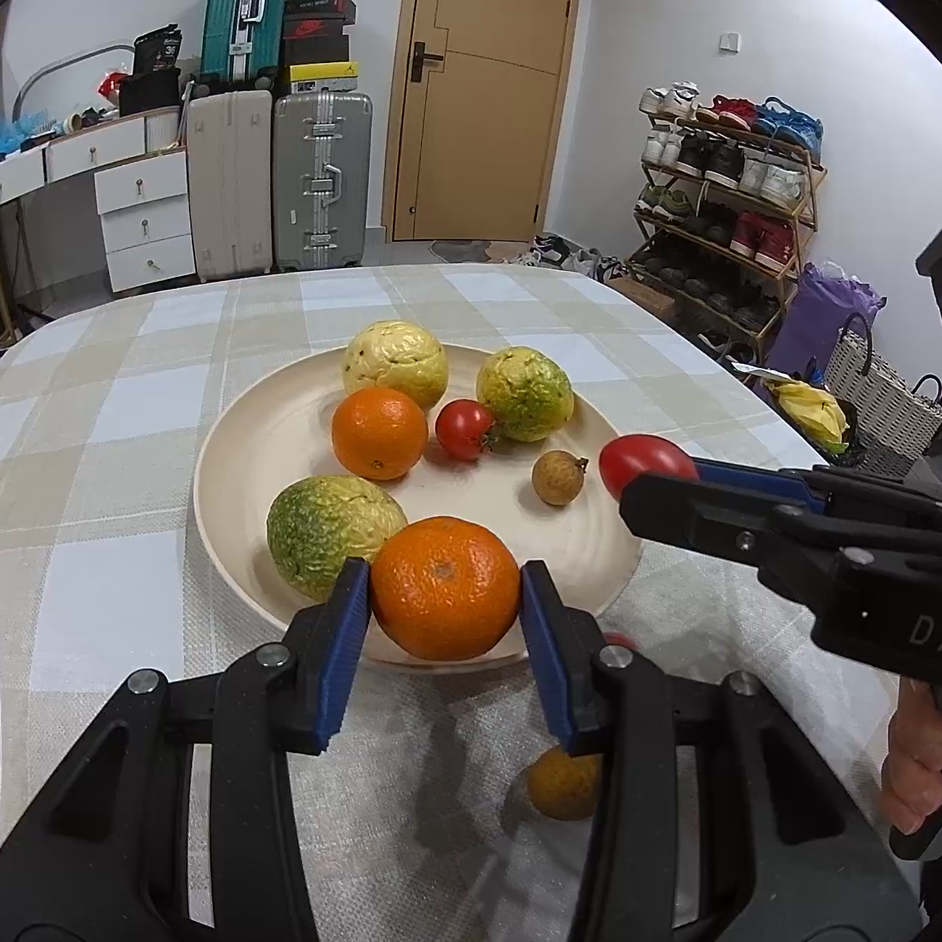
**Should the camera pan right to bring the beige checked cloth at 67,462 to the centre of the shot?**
no

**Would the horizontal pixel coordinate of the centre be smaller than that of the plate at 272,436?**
no

